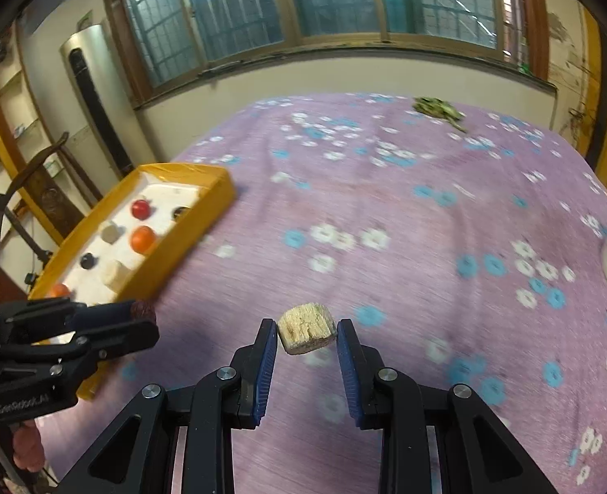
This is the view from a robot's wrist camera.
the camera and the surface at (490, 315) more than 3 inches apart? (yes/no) Yes.
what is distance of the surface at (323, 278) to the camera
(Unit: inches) Its depth is about 8.0 inches.
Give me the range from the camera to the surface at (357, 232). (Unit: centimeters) I'd say 22.8 centimeters.
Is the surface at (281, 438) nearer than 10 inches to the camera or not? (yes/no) Yes.
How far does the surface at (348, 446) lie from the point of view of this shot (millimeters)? I'd say 113 millimeters.
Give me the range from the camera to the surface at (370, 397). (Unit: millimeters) 67 millimeters or so.
